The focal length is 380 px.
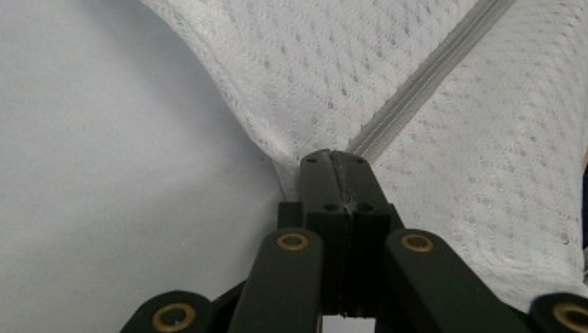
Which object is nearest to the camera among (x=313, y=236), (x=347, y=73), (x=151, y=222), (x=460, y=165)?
(x=313, y=236)

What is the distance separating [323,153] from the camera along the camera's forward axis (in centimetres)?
10.0

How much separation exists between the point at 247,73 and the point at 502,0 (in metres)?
0.16

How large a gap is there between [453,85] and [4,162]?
150mm

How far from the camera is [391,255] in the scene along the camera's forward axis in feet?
0.22

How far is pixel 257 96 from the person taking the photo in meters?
0.10

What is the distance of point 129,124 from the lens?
9.5 cm

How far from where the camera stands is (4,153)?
0.267 feet

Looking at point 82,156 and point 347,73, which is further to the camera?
point 347,73

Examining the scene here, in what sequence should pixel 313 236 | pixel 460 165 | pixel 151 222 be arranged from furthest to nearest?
pixel 460 165 → pixel 151 222 → pixel 313 236

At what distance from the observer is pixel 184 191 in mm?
97

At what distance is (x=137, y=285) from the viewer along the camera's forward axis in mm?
87

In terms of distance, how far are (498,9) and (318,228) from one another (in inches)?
6.72

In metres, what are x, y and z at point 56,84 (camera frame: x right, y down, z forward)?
(-0.056, -0.019, 0.089)

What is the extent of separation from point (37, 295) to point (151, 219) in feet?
0.09

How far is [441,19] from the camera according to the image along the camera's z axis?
162 millimetres

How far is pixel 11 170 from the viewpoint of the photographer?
81 millimetres

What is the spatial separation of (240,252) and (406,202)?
0.06 metres

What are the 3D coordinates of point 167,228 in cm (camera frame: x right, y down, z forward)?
(-3.2, 1.5, 9.3)

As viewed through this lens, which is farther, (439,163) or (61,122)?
(439,163)

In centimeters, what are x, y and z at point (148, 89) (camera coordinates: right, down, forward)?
(-3.8, -2.0, 9.9)

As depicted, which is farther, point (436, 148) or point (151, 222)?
point (436, 148)

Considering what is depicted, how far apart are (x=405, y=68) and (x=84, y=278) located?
0.12 m
